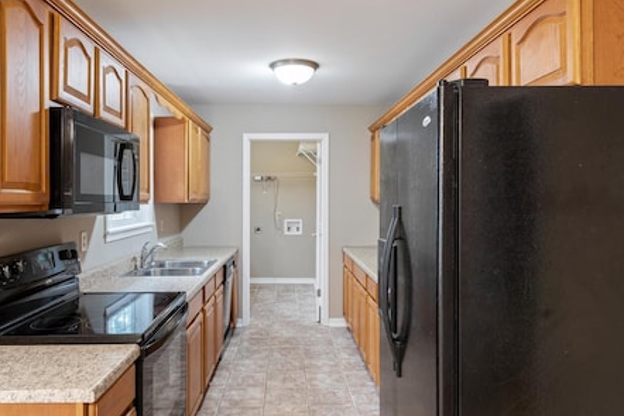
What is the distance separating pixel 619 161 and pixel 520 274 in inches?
16.8

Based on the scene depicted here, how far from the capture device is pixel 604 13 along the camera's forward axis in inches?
57.2

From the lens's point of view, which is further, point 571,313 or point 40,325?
point 40,325

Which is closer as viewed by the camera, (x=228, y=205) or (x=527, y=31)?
(x=527, y=31)

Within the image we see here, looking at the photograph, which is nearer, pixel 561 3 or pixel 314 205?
pixel 561 3

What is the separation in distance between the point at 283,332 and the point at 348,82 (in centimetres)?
255

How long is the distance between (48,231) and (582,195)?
219cm

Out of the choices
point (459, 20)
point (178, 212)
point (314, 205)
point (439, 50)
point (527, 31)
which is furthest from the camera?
point (314, 205)

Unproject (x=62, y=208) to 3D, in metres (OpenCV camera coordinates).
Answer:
(-0.89, 0.00, 1.64)

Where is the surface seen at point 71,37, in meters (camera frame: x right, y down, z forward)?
(-0.92, -0.65, 1.76)

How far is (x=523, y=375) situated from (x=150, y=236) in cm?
310

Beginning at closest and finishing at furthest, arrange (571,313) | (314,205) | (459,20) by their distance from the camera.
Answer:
(571,313) → (459,20) → (314,205)

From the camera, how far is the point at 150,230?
376 centimetres

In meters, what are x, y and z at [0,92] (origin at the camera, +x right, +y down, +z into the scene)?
(-0.90, -0.34, 1.33)

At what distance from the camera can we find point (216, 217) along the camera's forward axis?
4928 millimetres

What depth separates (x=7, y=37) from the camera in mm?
1364

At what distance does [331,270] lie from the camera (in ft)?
16.4

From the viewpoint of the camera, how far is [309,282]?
7527 mm

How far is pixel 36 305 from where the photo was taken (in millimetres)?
1920

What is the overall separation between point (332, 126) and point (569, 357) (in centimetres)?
386

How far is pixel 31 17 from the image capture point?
4.89 ft

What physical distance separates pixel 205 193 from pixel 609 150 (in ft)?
12.3

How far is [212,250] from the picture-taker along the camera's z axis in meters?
4.61
